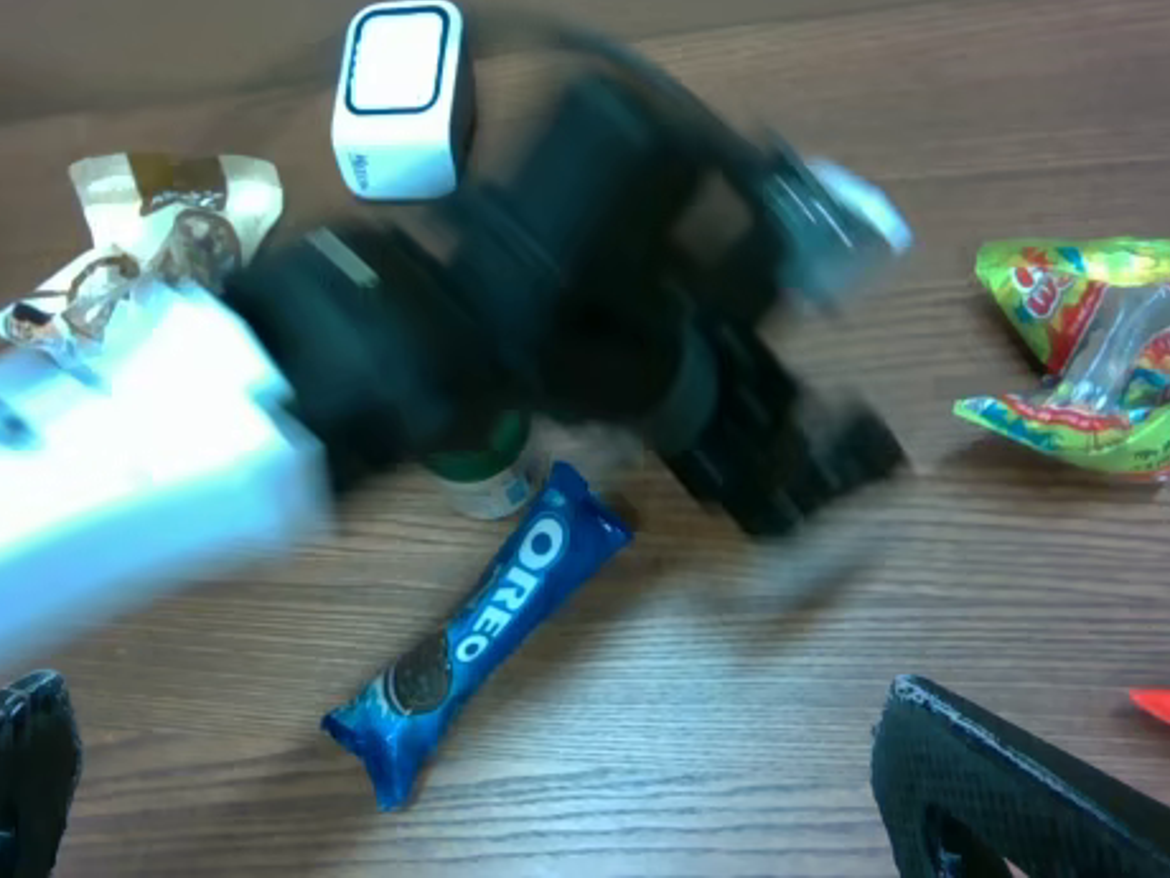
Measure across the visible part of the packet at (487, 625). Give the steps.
Physical size ≈ 17.9 cm
Edge pixels: (363, 762), (599, 502)
Size in the image = √((599 − 363)² + (762 − 502)²) = 351 px
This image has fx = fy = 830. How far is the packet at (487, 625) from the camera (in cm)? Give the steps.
Distance = focal length × physical size ÷ size in the image = 830 × 17.9 ÷ 351 = 42.3 cm
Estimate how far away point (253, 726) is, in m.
0.463
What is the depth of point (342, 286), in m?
0.239
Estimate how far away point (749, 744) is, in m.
0.403
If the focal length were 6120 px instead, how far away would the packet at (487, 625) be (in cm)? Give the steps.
Distance = focal length × physical size ÷ size in the image = 6120 × 17.9 ÷ 351 = 312.1 cm
